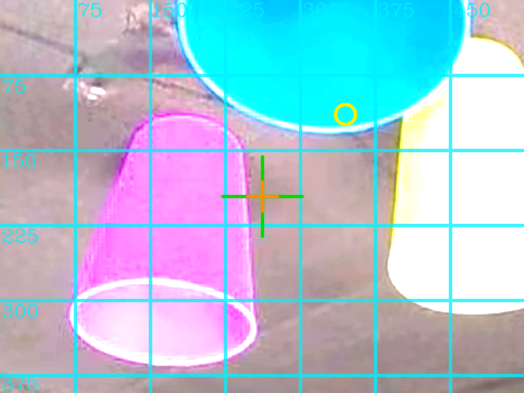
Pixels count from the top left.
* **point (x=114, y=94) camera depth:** 31 cm
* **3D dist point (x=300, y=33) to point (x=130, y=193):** 11 cm
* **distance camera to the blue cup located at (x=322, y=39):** 21 cm
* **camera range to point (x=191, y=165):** 30 cm
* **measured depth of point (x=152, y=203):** 29 cm
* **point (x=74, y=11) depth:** 28 cm
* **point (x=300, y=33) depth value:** 22 cm
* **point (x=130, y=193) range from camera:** 29 cm
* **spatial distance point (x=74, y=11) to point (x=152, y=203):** 7 cm
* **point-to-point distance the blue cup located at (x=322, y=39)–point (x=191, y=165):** 10 cm
